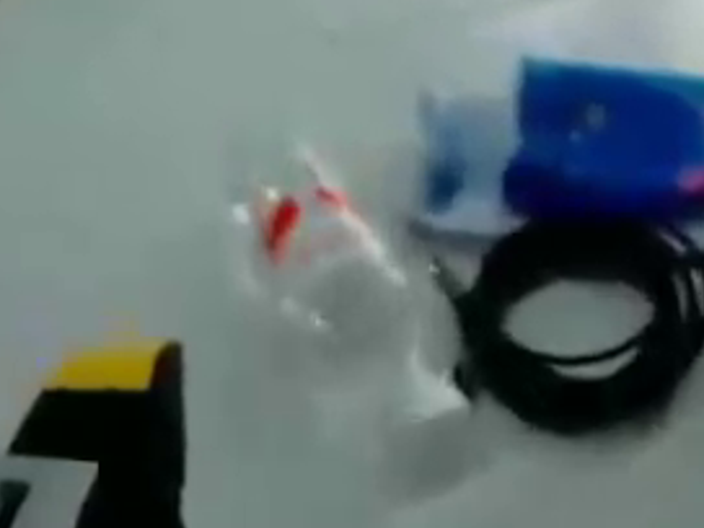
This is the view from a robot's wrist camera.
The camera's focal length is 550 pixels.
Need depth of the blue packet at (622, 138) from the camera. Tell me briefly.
The blue packet at (622, 138) sits about 26.4cm away.
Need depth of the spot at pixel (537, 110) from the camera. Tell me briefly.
The spot at pixel (537, 110) sits about 27.2cm away.
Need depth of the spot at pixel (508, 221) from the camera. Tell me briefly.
The spot at pixel (508, 221) sits about 27.0cm away.
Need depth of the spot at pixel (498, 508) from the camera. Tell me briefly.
The spot at pixel (498, 508) sits about 19.1cm away.
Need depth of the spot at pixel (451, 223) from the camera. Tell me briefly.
The spot at pixel (451, 223) sits about 26.9cm away.
